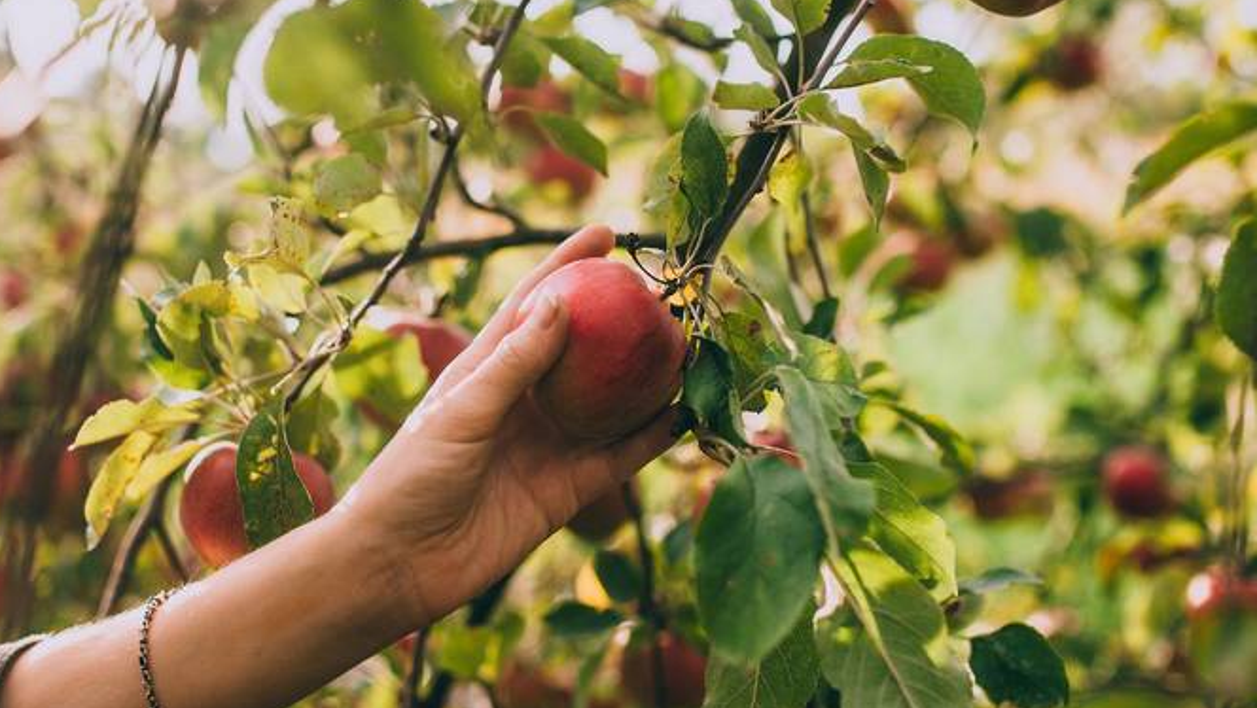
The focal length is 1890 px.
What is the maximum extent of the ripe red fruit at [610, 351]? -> 7.0 cm
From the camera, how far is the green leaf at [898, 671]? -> 65.5 cm
